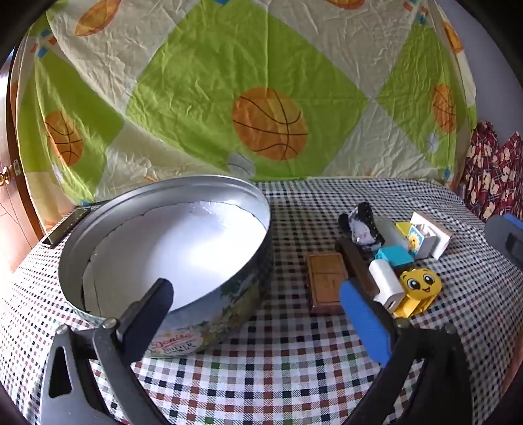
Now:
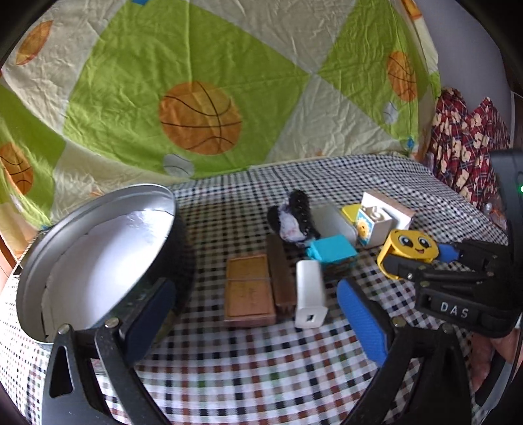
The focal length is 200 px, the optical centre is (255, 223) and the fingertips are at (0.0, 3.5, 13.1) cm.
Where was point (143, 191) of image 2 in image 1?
[216, 181]
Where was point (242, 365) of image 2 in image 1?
[324, 347]
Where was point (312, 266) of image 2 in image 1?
[386, 266]
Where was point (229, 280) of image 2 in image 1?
[312, 272]
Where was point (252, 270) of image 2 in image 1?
[330, 265]
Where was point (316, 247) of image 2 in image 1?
[383, 252]
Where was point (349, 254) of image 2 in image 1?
[409, 260]
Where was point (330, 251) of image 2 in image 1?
[395, 255]
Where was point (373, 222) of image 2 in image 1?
[423, 236]
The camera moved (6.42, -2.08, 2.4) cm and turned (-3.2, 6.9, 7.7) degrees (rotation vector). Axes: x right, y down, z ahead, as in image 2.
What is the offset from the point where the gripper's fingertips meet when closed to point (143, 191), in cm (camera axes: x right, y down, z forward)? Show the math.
Same point in image 1: (216, 181)
Lens distortion: too large to triangulate
Estimated depth ≈ 27.3 cm
Right of the camera ≈ -17.4 cm
Down from the camera ≈ -5.0 cm
Offset = (right, down, depth) − fingertips = (-17.4, -5.0, 27.3) − (0.0, 3.5, 13.1) = (-17.4, -8.5, 14.2) cm
Would closing now pinch that exact spot? no
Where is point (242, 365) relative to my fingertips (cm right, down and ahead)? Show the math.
Same point in image 1: (324, 347)
Lens distortion: too large to triangulate
Estimated depth ≈ 12.7 cm
Right of the camera ≈ -1.0 cm
Down from the camera ≈ 11.1 cm
Offset = (right, down, depth) − fingertips = (-1.0, 11.1, 12.7) − (0.0, 3.5, 13.1) = (-1.0, 7.6, -0.4) cm
Would closing now pinch that exact spot? no
